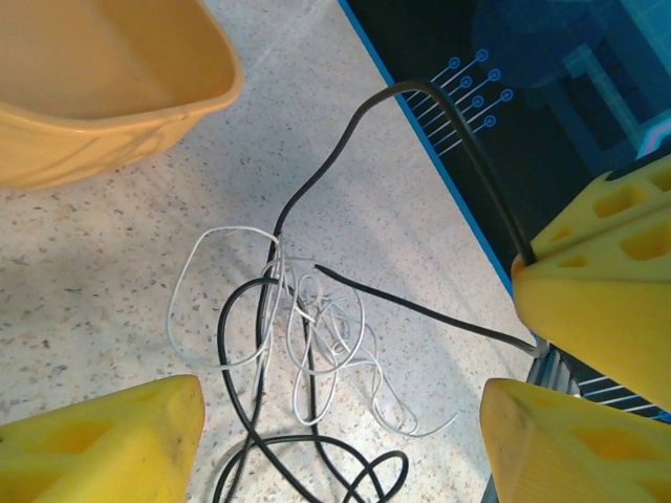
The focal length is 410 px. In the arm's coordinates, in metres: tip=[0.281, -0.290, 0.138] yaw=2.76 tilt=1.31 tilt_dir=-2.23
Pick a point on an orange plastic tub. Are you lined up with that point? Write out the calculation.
Orange plastic tub: at (108, 79)
Going straight down, the gripper lands at: (118, 483)
Gap right in the image ≈ -0.086 m
Gap up in the image ≈ 0.203 m
Image right, in the arm's axes = (cos(yaw), sin(yaw)) = (cos(2.76), sin(2.76)) = (-0.928, 0.372)
Image up, in the arm's axes = (-sin(yaw), cos(yaw)) = (-0.372, -0.928)
Move = gap right * image right + gap up * image up = -0.086 * (-0.928, 0.372) + 0.203 * (-0.372, -0.928) = (0.004, -0.220) m
New position = tip + move = (0.281, -0.290) + (0.004, -0.220) = (0.285, -0.510) m
Distance to move = sqrt(0.004^2 + (-0.220)^2) = 0.220 m
Lined up (within 0.02 m)? 0.220 >= 0.02, so no
